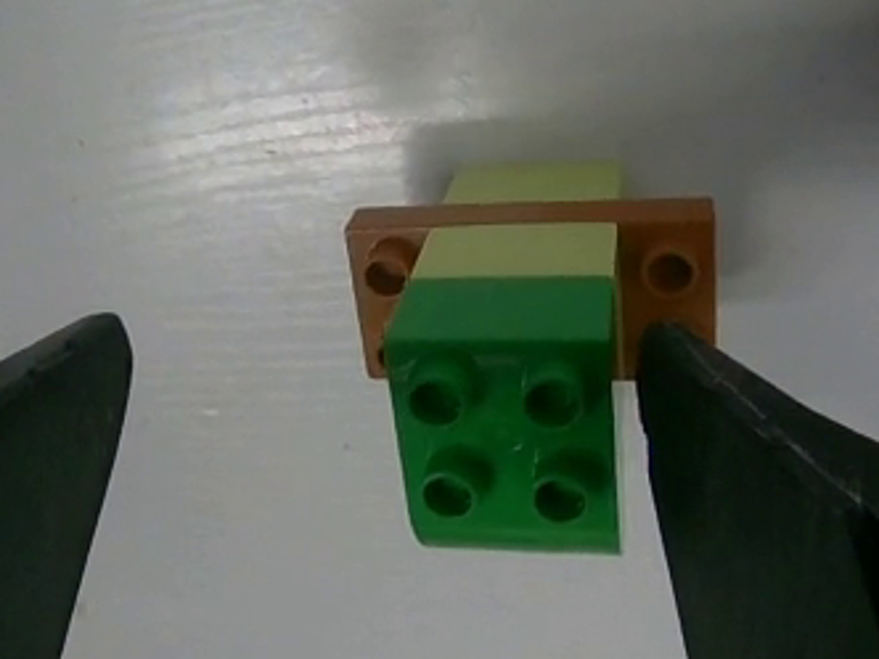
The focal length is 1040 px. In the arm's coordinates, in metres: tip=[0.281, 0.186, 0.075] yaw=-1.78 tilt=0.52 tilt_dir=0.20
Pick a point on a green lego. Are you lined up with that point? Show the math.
Green lego: at (514, 416)
Spot straight below the gripper: (380, 341)
Offset right in the image ≈ 0.020 m
Offset up in the image ≈ -0.008 m
Image right, in the arm's axes = (cos(yaw), sin(yaw)) = (cos(-1.78), sin(-1.78)) = (-0.208, -0.978)
Image up, in the arm's axes = (-sin(yaw), cos(yaw)) = (0.978, -0.208)
Move = offset right · image right + offset up · image up = 0.020 · (-0.208, -0.978) + (-0.008) · (0.978, -0.208) = (-0.012, -0.018) m
Goal = tip + move = (0.281, 0.186) + (-0.012, -0.018) = (0.269, 0.168) m
Distance to move = √((-0.012)² + (-0.018)²) = 0.022 m
Lined up (within 0.02 m)? 0.022 ≥ 0.02, so no
